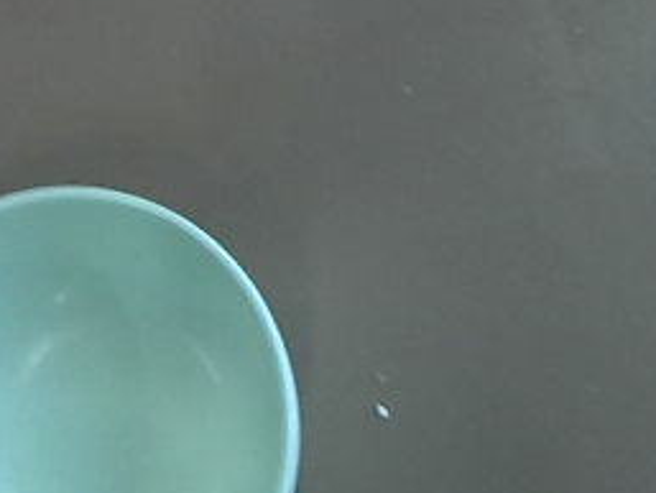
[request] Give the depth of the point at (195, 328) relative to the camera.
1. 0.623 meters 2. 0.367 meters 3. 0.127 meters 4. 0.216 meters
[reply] 2
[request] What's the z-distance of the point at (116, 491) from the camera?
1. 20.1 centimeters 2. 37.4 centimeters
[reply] 2
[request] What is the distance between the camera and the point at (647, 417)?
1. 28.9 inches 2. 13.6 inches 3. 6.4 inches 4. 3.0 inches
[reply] 2
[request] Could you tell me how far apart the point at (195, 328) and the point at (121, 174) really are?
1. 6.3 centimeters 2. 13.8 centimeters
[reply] 1
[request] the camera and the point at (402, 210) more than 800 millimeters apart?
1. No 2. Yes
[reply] 1
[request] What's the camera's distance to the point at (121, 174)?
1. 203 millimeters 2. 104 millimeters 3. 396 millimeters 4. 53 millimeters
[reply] 3
